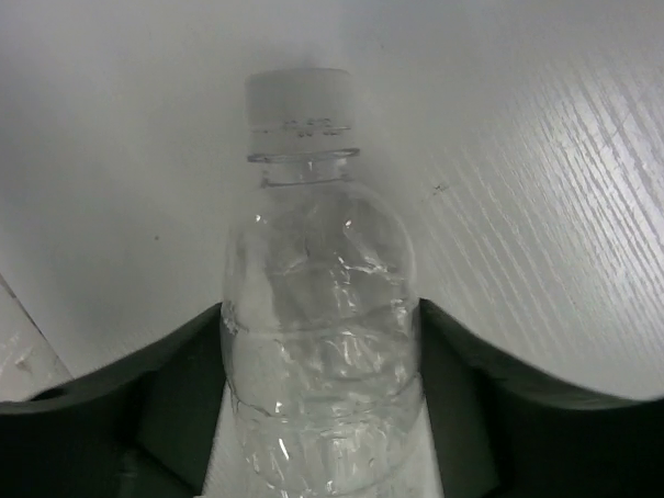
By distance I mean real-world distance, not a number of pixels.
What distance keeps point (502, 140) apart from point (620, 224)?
4.8 cm

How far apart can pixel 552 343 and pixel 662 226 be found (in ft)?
0.17

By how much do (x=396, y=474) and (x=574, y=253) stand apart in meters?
0.10

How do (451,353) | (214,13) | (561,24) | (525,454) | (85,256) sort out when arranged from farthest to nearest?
1. (85,256)
2. (214,13)
3. (561,24)
4. (451,353)
5. (525,454)

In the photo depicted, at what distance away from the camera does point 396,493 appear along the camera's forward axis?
0.17 m

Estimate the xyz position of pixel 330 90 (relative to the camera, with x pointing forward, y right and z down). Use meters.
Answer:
(0.151, 0.000, -0.055)

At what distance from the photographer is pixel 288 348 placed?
138 millimetres

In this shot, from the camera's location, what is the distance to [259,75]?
155 millimetres

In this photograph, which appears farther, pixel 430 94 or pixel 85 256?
pixel 85 256

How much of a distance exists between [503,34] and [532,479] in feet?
0.42

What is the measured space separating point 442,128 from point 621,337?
9.7 cm

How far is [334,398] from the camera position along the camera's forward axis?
0.455 feet

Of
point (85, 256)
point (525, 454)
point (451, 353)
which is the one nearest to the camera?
point (525, 454)

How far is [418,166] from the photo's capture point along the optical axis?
5.94 inches

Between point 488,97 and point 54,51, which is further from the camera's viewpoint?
point 54,51

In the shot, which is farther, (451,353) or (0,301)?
(0,301)

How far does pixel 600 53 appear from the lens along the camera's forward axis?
0.13 metres

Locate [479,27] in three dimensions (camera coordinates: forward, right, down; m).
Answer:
(0.137, 0.047, -0.070)

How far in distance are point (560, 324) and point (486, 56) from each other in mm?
96

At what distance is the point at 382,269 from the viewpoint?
0.14 metres

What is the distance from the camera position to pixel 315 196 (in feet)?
0.48

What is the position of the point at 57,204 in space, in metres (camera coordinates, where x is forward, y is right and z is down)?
(0.187, -0.118, -0.019)

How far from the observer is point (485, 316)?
0.520 ft
